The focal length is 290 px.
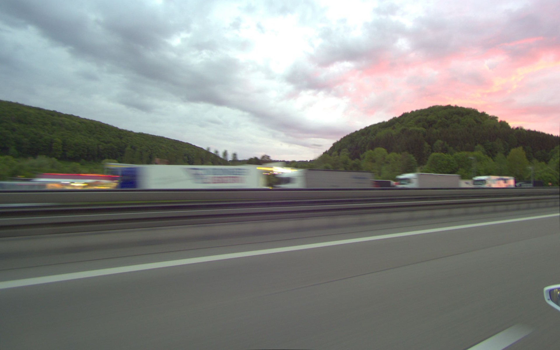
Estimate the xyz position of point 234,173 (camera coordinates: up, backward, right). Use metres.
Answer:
(0.37, -34.60, -5.68)

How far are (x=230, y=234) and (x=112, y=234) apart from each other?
2955 millimetres

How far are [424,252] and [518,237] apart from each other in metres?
3.99

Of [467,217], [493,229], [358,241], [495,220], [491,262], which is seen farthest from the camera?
[467,217]

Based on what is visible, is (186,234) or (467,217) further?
(467,217)

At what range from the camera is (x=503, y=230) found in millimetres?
9302

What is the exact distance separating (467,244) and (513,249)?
0.88 meters

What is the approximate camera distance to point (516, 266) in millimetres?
5312

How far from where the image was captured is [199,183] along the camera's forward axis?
107ft

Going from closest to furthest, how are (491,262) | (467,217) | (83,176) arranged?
(491,262) < (467,217) < (83,176)

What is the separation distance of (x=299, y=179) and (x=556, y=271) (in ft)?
112

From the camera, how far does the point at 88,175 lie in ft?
196

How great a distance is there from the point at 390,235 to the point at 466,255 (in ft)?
7.83

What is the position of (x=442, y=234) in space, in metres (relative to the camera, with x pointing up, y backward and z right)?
(-1.63, -8.40, 4.68)

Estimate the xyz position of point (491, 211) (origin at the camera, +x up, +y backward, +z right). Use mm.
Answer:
(-1735, -14986, 10898)

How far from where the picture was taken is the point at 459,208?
12672 mm

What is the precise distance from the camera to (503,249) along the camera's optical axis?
6727 millimetres

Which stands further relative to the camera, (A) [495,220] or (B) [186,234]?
(A) [495,220]

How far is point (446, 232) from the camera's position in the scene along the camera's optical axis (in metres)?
8.76

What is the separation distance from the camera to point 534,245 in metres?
7.12

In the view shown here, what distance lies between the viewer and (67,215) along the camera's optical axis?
7145mm

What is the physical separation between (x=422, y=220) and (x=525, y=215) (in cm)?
655

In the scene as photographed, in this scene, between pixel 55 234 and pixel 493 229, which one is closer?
pixel 55 234
